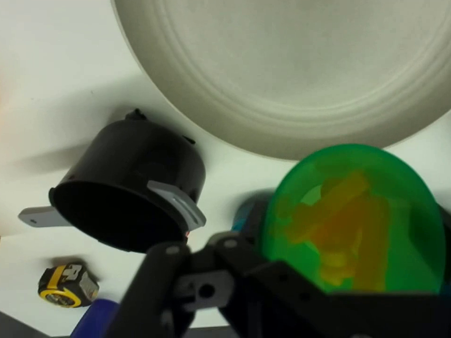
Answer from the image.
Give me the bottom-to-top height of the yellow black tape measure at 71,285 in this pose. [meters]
Approx. 0.046 m.
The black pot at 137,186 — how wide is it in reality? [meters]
Approx. 0.103 m.
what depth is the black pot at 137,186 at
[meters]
Approx. 0.249 m.
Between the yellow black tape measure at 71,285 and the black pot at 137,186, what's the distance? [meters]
Approx. 0.291 m.
